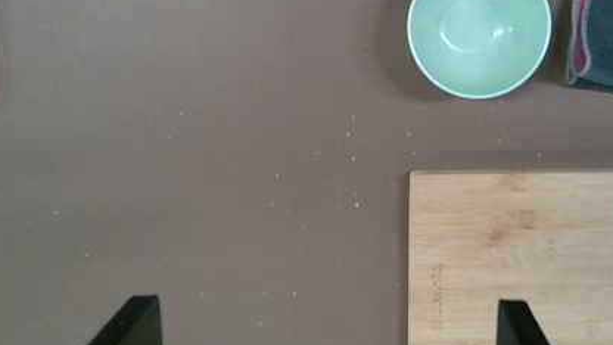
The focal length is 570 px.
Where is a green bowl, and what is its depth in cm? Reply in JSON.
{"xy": [478, 15], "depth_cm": 50.9}
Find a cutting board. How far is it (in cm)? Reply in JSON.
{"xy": [547, 239], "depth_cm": 53.9}
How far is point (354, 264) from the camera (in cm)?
55.5
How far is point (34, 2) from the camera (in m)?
0.519
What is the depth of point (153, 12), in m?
0.521
